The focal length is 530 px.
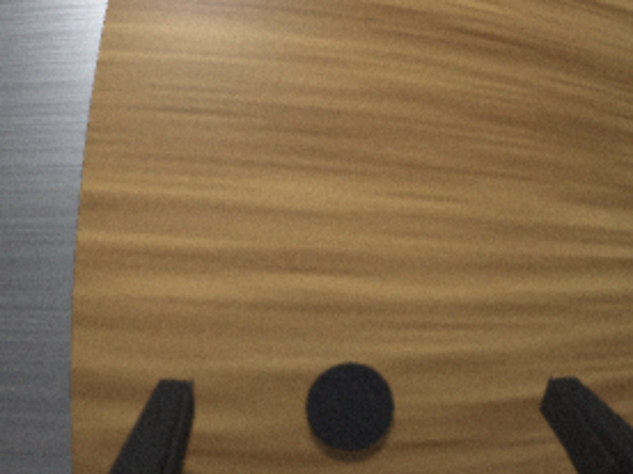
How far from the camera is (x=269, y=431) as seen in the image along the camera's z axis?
11.4 centimetres

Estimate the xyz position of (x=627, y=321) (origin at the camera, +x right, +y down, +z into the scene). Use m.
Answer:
(0.094, 0.026, 0.140)

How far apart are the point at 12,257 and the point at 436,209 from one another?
4.30 inches

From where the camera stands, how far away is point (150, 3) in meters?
0.145

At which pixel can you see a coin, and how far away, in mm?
(349, 406), 117 mm

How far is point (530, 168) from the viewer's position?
150 millimetres

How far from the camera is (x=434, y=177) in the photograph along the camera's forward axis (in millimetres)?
143

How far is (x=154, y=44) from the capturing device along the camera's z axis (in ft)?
0.461

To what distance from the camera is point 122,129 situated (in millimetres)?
130

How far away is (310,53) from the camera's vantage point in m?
0.149

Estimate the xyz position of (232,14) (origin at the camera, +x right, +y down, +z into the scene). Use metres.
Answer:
(-0.025, -0.067, 0.149)

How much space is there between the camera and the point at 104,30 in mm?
139
